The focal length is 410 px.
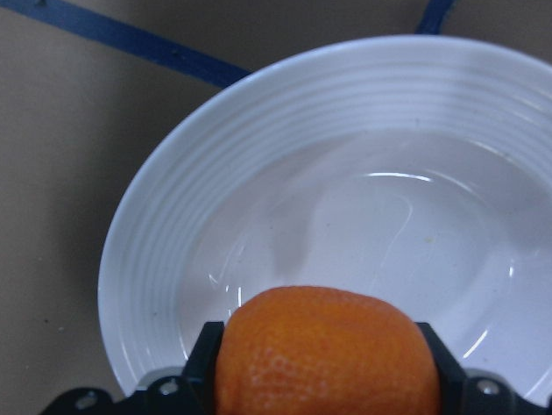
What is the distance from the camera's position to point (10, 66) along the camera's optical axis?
149 millimetres

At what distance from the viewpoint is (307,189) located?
161 millimetres

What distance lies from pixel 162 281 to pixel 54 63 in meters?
0.09

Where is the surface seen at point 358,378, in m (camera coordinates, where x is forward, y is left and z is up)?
(0.111, -0.023, -0.047)

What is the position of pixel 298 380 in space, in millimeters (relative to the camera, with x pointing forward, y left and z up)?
(111, -6, -47)

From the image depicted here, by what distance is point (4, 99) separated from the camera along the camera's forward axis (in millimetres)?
154

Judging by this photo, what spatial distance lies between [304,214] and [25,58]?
0.12 m

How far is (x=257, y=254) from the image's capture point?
0.17m

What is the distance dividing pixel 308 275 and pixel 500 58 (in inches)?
4.21

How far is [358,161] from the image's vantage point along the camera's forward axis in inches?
5.93

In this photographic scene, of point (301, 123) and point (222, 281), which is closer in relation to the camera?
point (301, 123)

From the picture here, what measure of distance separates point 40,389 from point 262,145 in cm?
18.0

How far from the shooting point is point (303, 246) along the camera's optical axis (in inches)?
6.77

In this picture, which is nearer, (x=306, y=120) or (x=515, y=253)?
(x=306, y=120)

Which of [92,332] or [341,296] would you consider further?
[92,332]

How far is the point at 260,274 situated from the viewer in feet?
0.58

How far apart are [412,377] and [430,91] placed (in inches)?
3.33

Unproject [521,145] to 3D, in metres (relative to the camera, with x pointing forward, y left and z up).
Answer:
(0.134, -0.081, 0.021)

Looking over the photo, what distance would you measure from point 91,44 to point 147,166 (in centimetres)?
5.5

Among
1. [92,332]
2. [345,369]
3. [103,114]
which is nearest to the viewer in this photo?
[345,369]

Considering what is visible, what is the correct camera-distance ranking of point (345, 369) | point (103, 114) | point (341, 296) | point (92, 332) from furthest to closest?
point (92, 332)
point (103, 114)
point (341, 296)
point (345, 369)

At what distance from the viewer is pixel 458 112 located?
12.8 centimetres

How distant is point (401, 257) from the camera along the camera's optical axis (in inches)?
6.87
